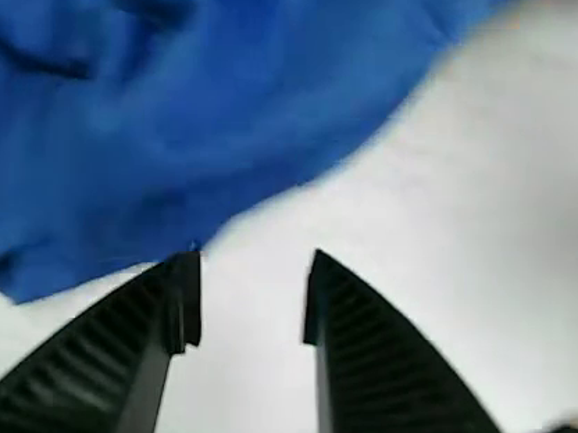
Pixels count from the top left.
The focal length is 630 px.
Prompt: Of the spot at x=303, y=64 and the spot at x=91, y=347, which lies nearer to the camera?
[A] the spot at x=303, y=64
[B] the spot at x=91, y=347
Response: B

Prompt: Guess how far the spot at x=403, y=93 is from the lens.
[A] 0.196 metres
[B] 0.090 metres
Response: A

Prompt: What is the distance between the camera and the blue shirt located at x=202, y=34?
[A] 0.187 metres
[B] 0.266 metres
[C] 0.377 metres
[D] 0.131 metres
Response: A

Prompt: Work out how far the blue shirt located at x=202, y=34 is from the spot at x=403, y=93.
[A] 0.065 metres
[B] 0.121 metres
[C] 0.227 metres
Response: A

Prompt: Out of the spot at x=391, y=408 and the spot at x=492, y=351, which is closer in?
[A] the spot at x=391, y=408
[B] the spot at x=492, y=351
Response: A

